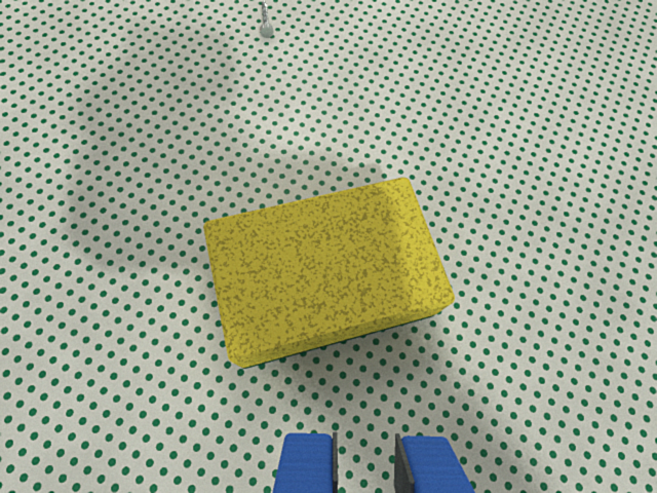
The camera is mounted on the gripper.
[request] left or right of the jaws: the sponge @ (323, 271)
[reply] Left
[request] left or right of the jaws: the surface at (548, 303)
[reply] Right
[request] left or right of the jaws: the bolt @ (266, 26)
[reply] Left
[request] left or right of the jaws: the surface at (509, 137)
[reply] Right
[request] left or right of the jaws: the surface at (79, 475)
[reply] Left
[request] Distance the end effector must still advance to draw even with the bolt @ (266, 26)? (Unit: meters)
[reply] 0.20 m
